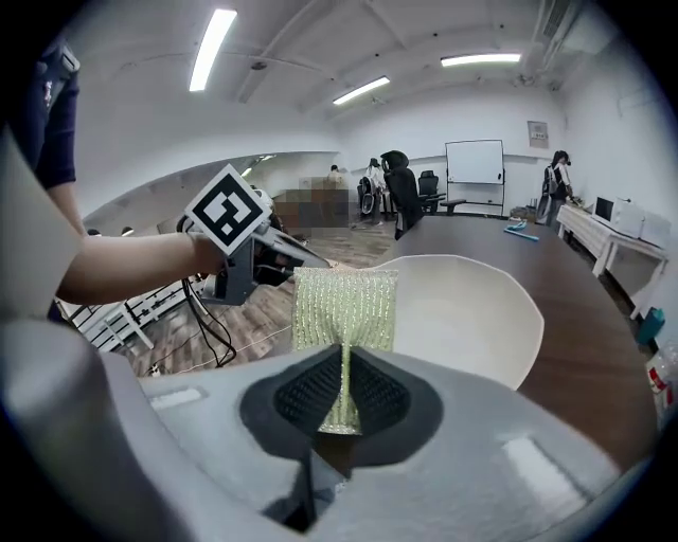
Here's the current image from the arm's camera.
Operator: Q: distance between the surface at <328, 273> and the surface at <233, 299>?
Robot: 14.7 cm
Operator: Q: distance between the surface at <465, 362> and the surface at <423, 179>?
Robot: 440.5 cm
Operator: Q: distance between the surface at <425, 191> and the surface at <308, 353>?
Robot: 450.3 cm
Operator: From where the camera stands, is the surface at <425, 191> or the surface at <233, 299> closer?
Robot: the surface at <233, 299>
